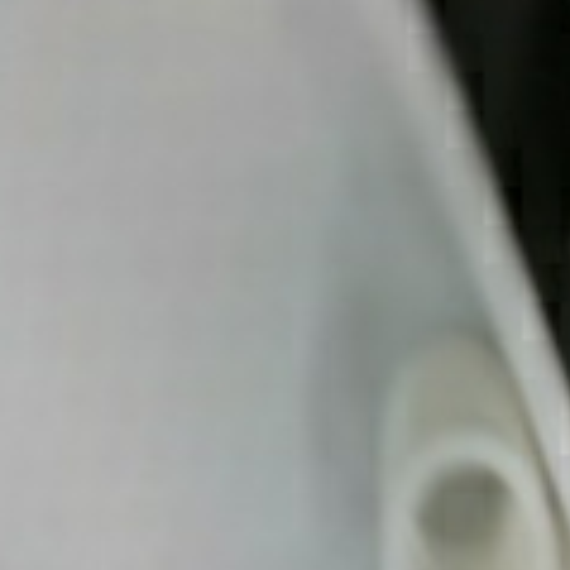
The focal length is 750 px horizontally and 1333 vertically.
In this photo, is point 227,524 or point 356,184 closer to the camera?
point 356,184

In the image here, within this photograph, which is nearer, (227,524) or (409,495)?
(409,495)

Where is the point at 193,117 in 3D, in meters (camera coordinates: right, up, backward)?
(-0.018, 0.019, -0.159)

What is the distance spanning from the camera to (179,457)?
0.176 meters

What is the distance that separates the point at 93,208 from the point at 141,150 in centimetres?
1.3

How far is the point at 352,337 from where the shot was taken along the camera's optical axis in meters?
0.164

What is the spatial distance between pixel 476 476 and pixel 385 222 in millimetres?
36

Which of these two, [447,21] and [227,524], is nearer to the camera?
[447,21]

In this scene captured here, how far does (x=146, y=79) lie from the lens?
0.158m

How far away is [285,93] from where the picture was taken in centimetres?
15.5

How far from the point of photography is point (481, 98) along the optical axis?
0.152 m

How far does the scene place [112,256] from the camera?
16.7 cm

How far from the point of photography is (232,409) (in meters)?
0.171

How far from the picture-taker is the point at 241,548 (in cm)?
17.9

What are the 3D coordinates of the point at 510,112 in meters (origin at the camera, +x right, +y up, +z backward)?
(0.046, 0.020, -0.152)

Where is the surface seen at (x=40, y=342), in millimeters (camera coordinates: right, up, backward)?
(-53, -7, -174)

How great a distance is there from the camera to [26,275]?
0.560ft

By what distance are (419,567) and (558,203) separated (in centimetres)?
5.2

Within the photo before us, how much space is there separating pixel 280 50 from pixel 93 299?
0.052m

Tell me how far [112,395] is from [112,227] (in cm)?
2.2
